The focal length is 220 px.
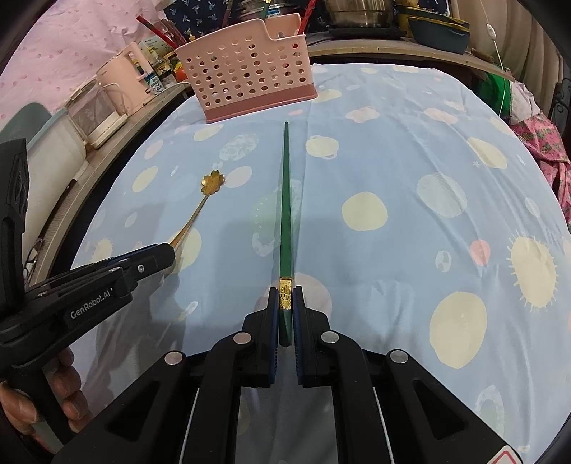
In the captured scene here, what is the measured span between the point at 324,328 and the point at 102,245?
11.67 inches

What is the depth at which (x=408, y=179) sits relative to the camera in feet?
0.524

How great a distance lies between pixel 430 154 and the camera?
16.9 cm

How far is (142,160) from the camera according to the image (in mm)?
320

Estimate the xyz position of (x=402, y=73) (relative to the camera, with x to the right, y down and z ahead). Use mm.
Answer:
(226, -313, 309)

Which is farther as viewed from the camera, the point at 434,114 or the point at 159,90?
the point at 159,90

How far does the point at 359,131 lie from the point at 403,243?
0.448ft

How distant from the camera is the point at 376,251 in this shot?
135 millimetres

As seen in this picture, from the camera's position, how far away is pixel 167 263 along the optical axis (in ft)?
0.502

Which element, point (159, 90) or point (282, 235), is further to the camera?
point (159, 90)

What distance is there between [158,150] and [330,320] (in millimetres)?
365

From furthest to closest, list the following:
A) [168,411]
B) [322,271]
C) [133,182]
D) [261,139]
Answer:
1. [133,182]
2. [261,139]
3. [322,271]
4. [168,411]

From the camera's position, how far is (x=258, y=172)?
207 millimetres

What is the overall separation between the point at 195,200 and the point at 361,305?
0.180m

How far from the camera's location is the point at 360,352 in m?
0.066

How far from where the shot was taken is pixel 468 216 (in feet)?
0.418

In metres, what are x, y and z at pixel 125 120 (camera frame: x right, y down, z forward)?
(-0.474, -0.334, 0.470)

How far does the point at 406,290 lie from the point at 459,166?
0.449 ft

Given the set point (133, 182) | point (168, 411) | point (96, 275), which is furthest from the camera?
point (133, 182)

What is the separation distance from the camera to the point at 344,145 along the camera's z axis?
0.201m

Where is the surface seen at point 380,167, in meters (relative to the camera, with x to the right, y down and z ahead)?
(0.081, -0.056, 0.174)

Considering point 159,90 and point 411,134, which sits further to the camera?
point 159,90
